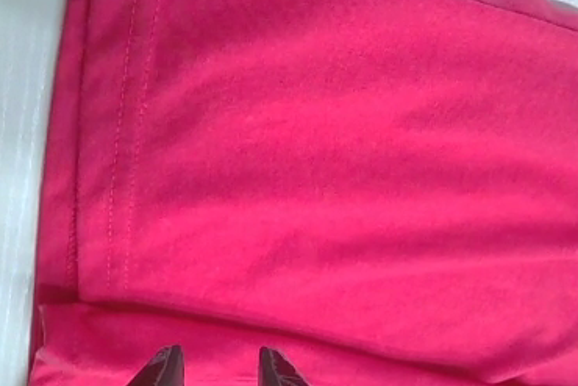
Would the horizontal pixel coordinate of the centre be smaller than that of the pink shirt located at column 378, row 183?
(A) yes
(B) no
(A) yes
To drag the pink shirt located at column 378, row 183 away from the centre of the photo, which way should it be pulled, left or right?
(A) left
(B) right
(B) right
